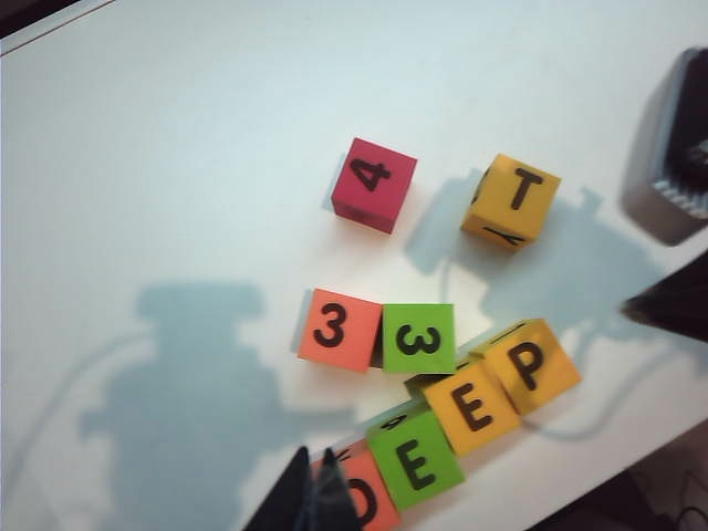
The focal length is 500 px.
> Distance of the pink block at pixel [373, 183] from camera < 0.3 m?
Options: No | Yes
No
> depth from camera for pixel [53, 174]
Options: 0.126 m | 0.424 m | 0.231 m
0.424 m
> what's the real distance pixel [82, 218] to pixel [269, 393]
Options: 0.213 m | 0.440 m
0.213 m
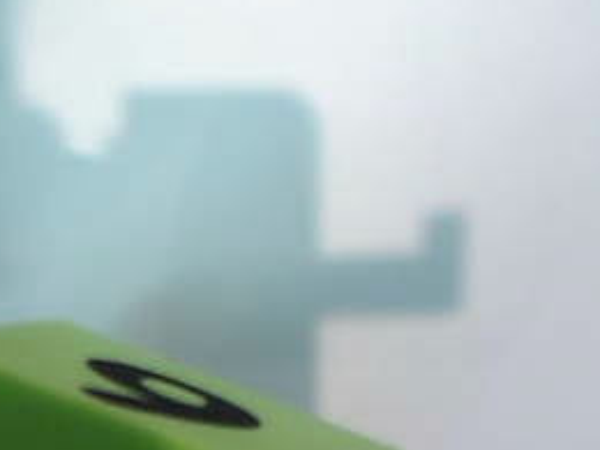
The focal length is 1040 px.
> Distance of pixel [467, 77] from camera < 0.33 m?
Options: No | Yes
Yes
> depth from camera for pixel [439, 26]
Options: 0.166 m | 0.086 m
0.166 m
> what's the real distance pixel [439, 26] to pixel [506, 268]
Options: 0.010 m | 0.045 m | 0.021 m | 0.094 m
0.045 m
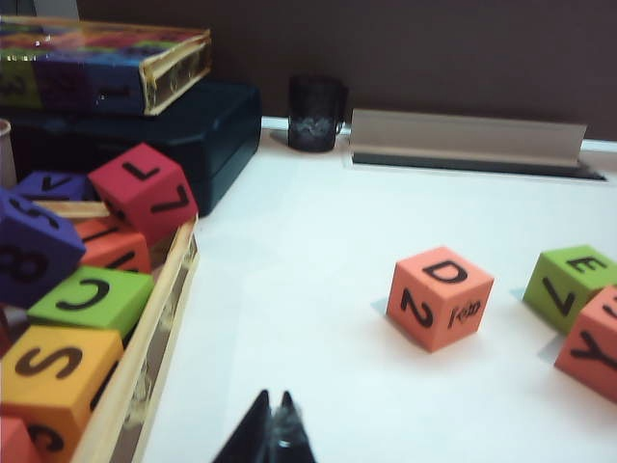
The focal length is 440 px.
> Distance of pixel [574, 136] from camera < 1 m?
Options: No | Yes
Yes
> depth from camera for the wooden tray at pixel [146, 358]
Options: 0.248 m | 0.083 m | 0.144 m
0.248 m
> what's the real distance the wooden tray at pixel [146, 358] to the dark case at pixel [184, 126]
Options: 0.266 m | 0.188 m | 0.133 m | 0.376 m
0.266 m
